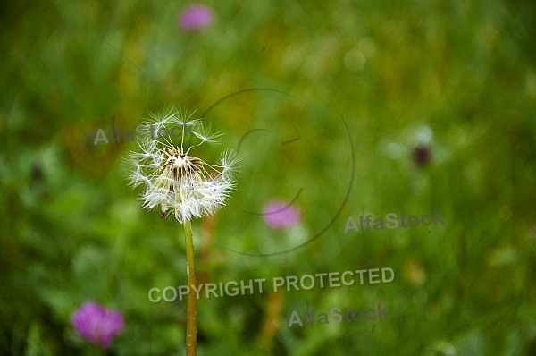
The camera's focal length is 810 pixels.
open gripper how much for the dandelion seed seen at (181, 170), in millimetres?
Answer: 41
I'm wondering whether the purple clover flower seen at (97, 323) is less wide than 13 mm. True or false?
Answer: False
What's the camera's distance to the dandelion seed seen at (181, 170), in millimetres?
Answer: 288
